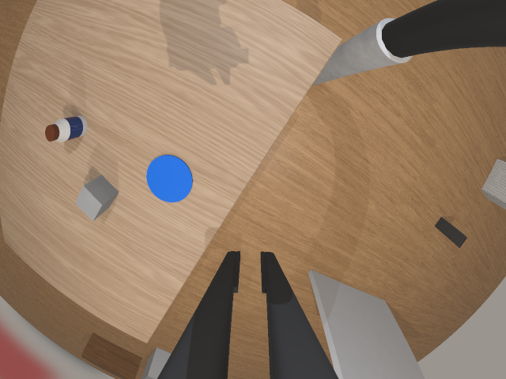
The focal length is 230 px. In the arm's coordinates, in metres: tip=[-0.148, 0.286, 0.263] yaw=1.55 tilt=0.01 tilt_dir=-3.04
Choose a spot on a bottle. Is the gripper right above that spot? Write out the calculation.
Bottle: at (66, 129)
Where the gripper would land: (252, 151)
Offset right in the image ≈ -0.337 m
Offset up in the image ≈ 0.064 m
Image right, in the arm's axes = (cos(yaw), sin(yaw)) = (cos(1.55), sin(1.55)) = (0.021, 1.000)
Image up, in the arm's axes = (-sin(yaw), cos(yaw)) = (-1.000, 0.021)
Move = offset right × image right + offset up × image up = -0.337 × (0.021, 1.000) + 0.064 × (-1.000, 0.021) = (-0.071, -0.336) m
New position = tip + move = (-0.148, 0.286) + (-0.071, -0.336) = (-0.219, -0.050) m
Distance to move = √((-0.071)² + (-0.336)²) = 0.343 m
Lined up (within 0.02 m)? 0.343 ≥ 0.02, so no
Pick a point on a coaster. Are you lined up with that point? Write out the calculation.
Coaster: at (169, 178)
Where the gripper would land: (252, 151)
Offset right in the image ≈ -0.153 m
Offset up in the image ≈ -0.051 m
Image right, in the arm's axes = (cos(yaw), sin(yaw)) = (cos(1.55), sin(1.55)) = (0.021, 1.000)
Image up, in the arm's axes = (-sin(yaw), cos(yaw)) = (-1.000, 0.021)
Move = offset right × image right + offset up × image up = -0.153 × (0.021, 1.000) + (-0.051) × (-1.000, 0.021) = (0.048, -0.154) m
New position = tip + move = (-0.148, 0.286) + (0.048, -0.154) = (-0.100, 0.132) m
Distance to move = √(0.048² + (-0.154)²) = 0.161 m
Lined up (within 0.02 m)? 0.161 ≥ 0.02, so no
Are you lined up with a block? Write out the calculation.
Block: at (96, 197)
Where the gripper would land: (252, 151)
Offset right in the image ≈ -0.290 m
Offset up in the image ≈ -0.068 m
Image right, in the arm's axes = (cos(yaw), sin(yaw)) = (cos(1.55), sin(1.55)) = (0.021, 1.000)
Image up, in the arm's axes = (-sin(yaw), cos(yaw)) = (-1.000, 0.021)
Move = offset right × image right + offset up × image up = -0.290 × (0.021, 1.000) + (-0.068) × (-1.000, 0.021) = (0.062, -0.291) m
New position = tip + move = (-0.148, 0.286) + (0.062, -0.291) = (-0.086, -0.005) m
Distance to move = √(0.062² + (-0.291)²) = 0.298 m
Lined up (within 0.02 m)? 0.298 ≥ 0.02, so no
